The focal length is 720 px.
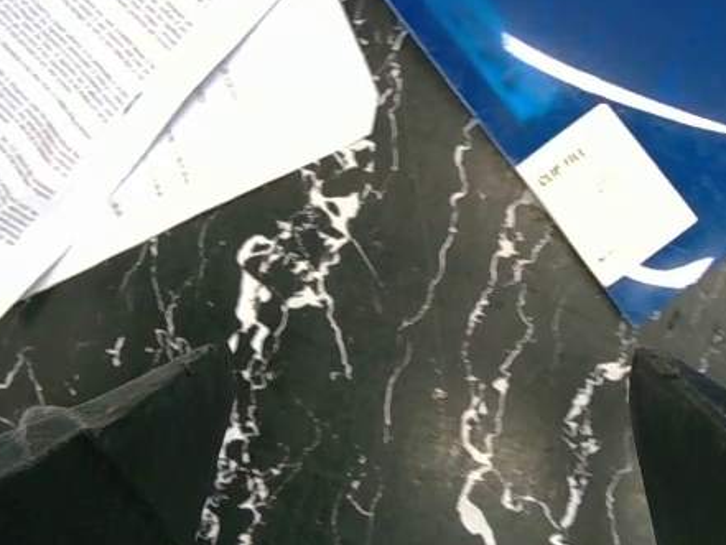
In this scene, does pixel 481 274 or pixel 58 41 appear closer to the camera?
pixel 481 274

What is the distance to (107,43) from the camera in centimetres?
41.6

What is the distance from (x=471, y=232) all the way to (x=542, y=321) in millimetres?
57

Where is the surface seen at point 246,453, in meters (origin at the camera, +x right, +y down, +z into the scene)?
(-0.061, 0.097, 0.394)

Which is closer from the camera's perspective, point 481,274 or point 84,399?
point 481,274

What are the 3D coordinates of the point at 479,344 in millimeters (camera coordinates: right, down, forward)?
(60, 37, 358)

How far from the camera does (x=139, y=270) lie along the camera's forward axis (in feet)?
1.358

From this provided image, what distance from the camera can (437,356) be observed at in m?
0.364

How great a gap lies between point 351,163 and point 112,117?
0.452 ft

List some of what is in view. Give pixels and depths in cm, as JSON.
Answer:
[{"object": "folder", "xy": [685, 10], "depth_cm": 32.9}]

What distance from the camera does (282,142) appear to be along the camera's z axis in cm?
39.0

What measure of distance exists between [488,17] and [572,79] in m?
0.053

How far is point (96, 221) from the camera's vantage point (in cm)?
42.1

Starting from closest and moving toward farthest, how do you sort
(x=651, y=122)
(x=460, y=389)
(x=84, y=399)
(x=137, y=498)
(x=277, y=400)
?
(x=137, y=498) → (x=651, y=122) → (x=460, y=389) → (x=277, y=400) → (x=84, y=399)

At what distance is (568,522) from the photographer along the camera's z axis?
0.344 meters

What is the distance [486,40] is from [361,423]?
0.205 metres

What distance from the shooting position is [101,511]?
0.329ft

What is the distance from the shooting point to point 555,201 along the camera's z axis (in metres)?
0.329
